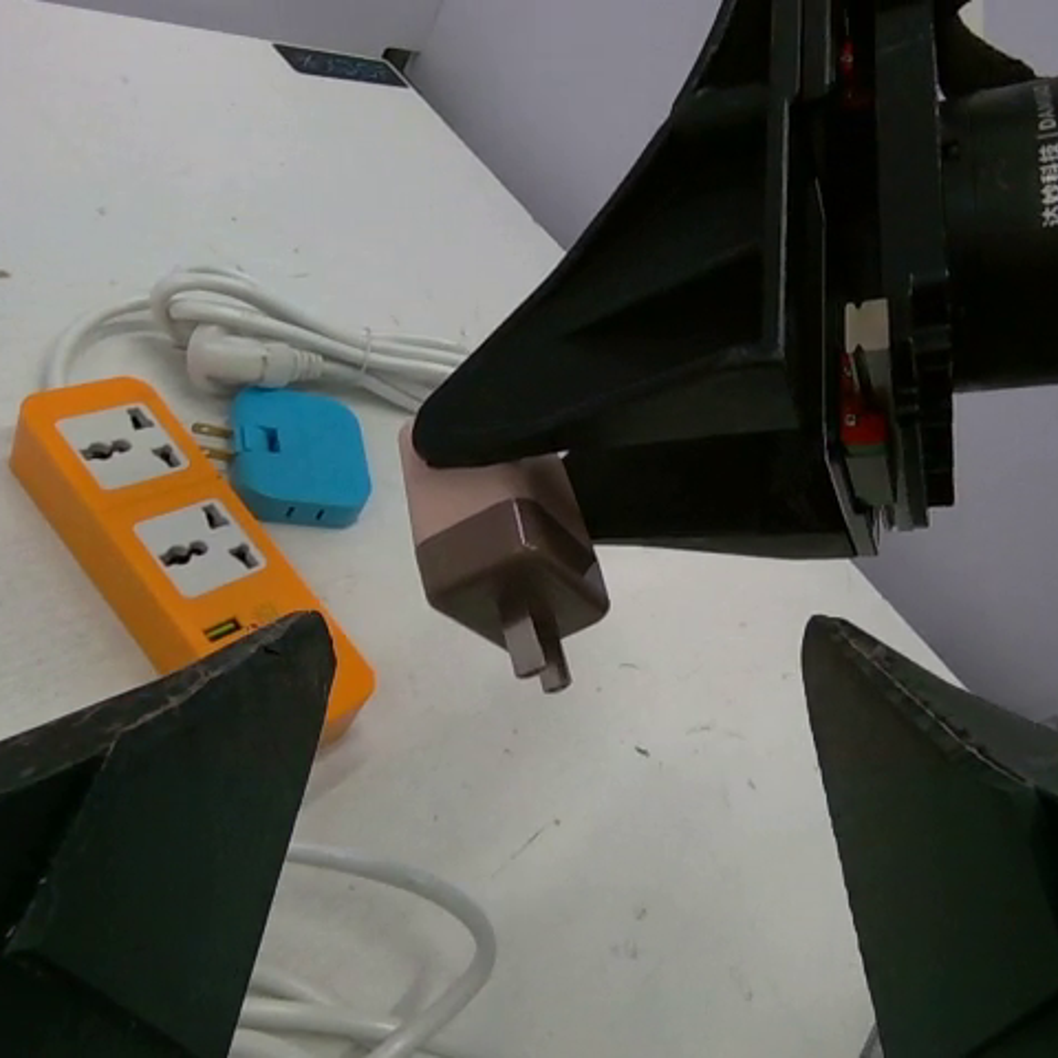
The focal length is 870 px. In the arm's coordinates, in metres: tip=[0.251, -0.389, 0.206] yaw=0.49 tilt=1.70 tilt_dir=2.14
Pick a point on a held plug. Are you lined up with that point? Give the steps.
Held plug: pixel (505, 554)
Going straight down, the gripper lands at: (245, 984)
Gap right in the image ≈ -0.011 m (measured parallel to the ground, though from here the point appears right of the landing spot)
Gap up in the image ≈ 0.018 m
Image right, in the arm's axes = (cos(yaw), sin(yaw)) = (cos(0.49), sin(0.49)) = (0.882, 0.471)
Image up, in the arm's axes = (-sin(yaw), cos(yaw)) = (-0.471, 0.882)
Move = gap right × image right + gap up × image up = -0.011 × (0.882, 0.471) + 0.018 × (-0.471, 0.882) = (-0.018, 0.011) m
Target = tip + move = (0.251, -0.389) + (-0.018, 0.011) = (0.233, -0.378) m
Distance to move = √((-0.018)² + 0.011²) = 0.021 m
Lined up (within 0.02 m)? 0.021 ≥ 0.02, so no
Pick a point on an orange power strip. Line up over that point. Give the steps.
Orange power strip: pixel (166, 536)
Going straight down, the gripper lands at: (245, 984)
Gap right in the image ≈ -0.077 m
Gap up in the image ≈ 0.121 m
Image right, in the arm's axes = (cos(yaw), sin(yaw)) = (cos(0.49), sin(0.49)) = (0.882, 0.471)
Image up, in the arm's axes = (-sin(yaw), cos(yaw)) = (-0.471, 0.882)
Move = gap right × image right + gap up × image up = -0.077 × (0.882, 0.471) + 0.121 × (-0.471, 0.882) = (-0.125, 0.070) m
Target = tip + move = (0.251, -0.389) + (-0.125, 0.070) = (0.126, -0.319) m
Distance to move = √((-0.125)² + 0.070²) = 0.143 m
Already lined up (within 0.02 m)? 0.143 ≥ 0.02, so no
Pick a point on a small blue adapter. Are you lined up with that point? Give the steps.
Small blue adapter: pixel (305, 457)
Going straight down, the gripper lands at: (245, 984)
Gap right in the image ≈ -0.045 m (measured parallel to the ground, though from here the point appears right of the landing spot)
Gap up in the image ≈ 0.201 m
Image right, in the arm's axes = (cos(yaw), sin(yaw)) = (cos(0.49), sin(0.49)) = (0.882, 0.471)
Image up, in the arm's axes = (-sin(yaw), cos(yaw)) = (-0.471, 0.882)
Move = gap right × image right + gap up × image up = -0.045 × (0.882, 0.471) + 0.201 × (-0.471, 0.882) = (-0.134, 0.156) m
Target = tip + move = (0.251, -0.389) + (-0.134, 0.156) = (0.117, -0.233) m
Distance to move = √((-0.134)² + 0.156²) = 0.206 m
Lined up (within 0.02 m)? 0.206 ≥ 0.02, so no
